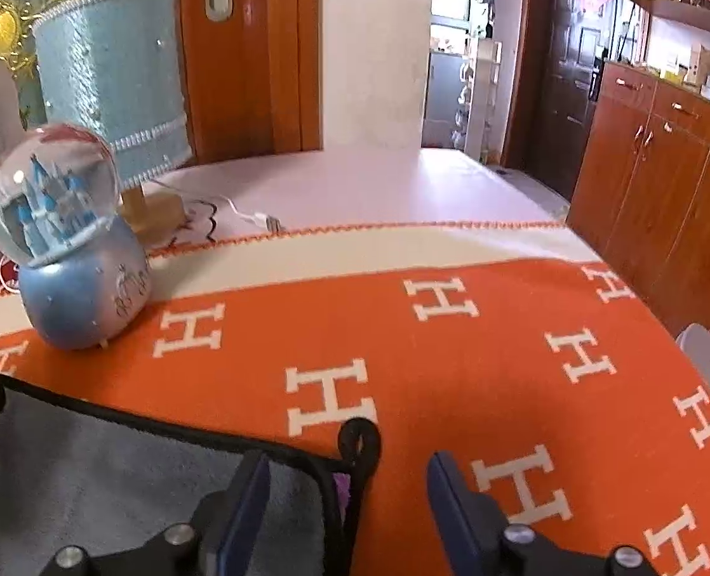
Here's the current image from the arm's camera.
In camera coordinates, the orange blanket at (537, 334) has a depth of 24.6 centimeters.
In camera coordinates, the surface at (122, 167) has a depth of 27.0 centimeters.
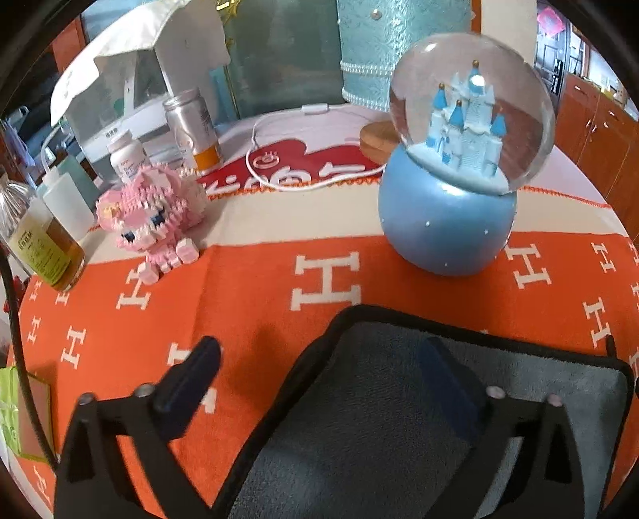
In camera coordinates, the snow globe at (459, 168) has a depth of 10.6 centimeters.
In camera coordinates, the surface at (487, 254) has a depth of 12.4 centimeters.
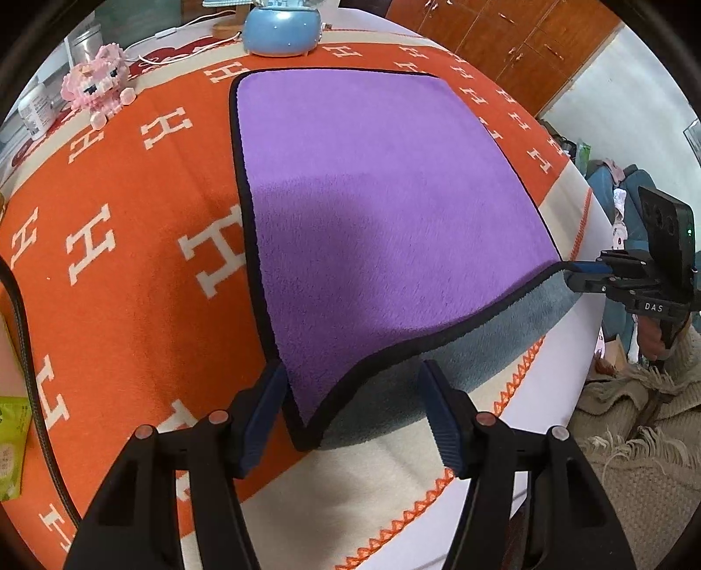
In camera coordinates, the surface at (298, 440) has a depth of 11.4 centimeters.
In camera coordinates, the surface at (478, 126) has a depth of 25.6 centimeters.
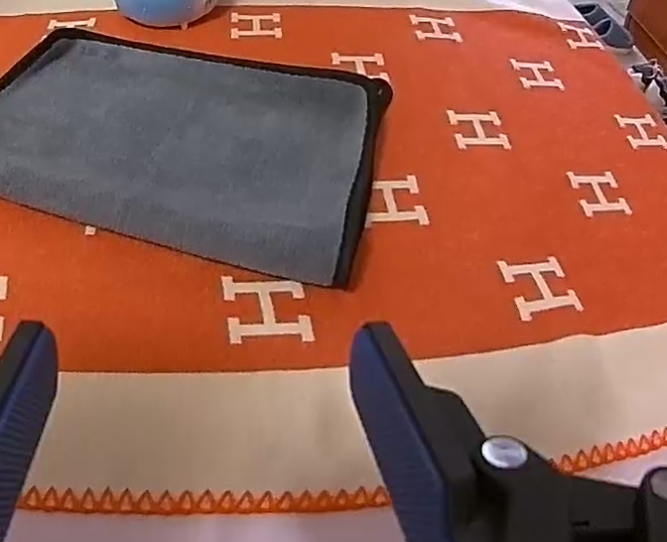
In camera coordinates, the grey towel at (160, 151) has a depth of 38.8 centimeters.
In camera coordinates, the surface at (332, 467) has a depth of 29.3 centimeters.
